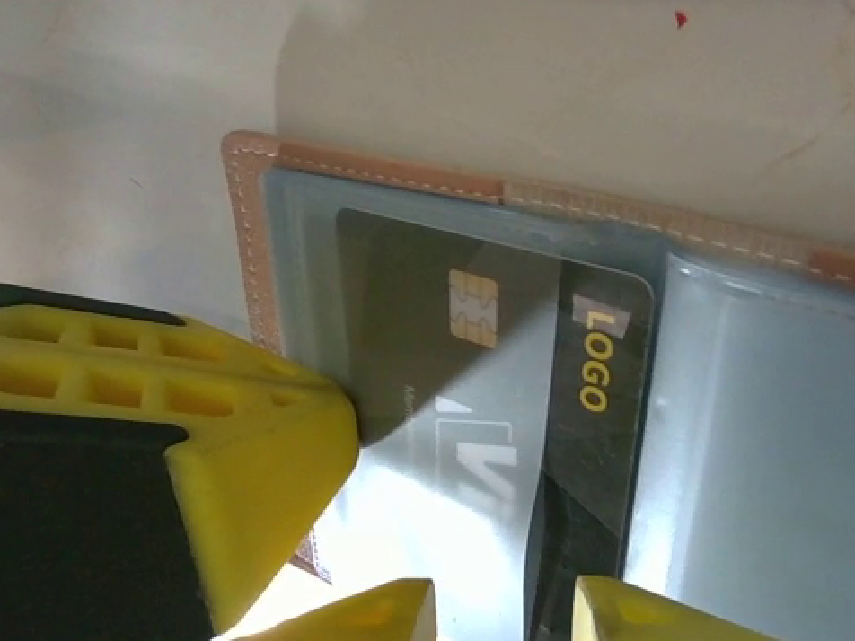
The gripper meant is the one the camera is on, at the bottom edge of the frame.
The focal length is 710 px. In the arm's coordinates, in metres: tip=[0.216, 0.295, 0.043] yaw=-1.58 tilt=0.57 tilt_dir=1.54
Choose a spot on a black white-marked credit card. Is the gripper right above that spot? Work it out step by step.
Black white-marked credit card: pixel (466, 381)
Where the gripper would land: (594, 509)
Gap right in the image ≈ -0.025 m
Gap up in the image ≈ 0.017 m
Image right, in the arm's axes = (cos(yaw), sin(yaw)) = (cos(-1.58), sin(-1.58)) = (-0.009, -1.000)
Image up, in the arm's axes = (-sin(yaw), cos(yaw)) = (1.000, -0.009)
Move = gap right × image right + gap up × image up = -0.025 × (-0.009, -1.000) + 0.017 × (1.000, -0.009) = (0.017, 0.025) m
Goal = tip + move = (0.216, 0.295) + (0.017, 0.025) = (0.233, 0.320) m
Distance to move = √(0.017² + 0.025²) = 0.030 m
Lined up (within 0.02 m)? 0.030 ≥ 0.02, so no
